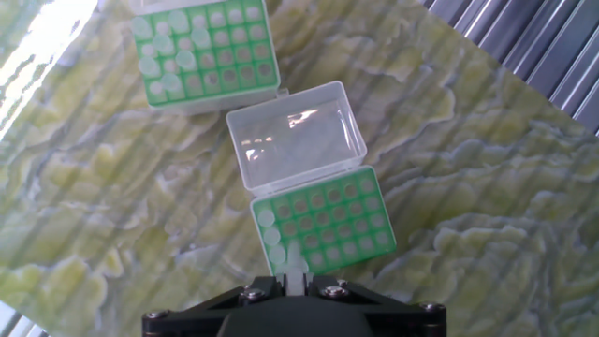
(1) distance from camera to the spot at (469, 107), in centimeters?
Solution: It's about 54.3 centimeters away.
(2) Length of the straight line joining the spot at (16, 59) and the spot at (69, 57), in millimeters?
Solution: Estimated: 63 millimeters.
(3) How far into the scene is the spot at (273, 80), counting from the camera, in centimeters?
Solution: About 39.7 centimeters.
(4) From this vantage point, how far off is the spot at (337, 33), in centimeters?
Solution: Close to 53.0 centimeters.
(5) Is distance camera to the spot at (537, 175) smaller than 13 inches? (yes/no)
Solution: no
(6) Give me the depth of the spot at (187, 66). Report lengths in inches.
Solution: Close to 15.1 inches.
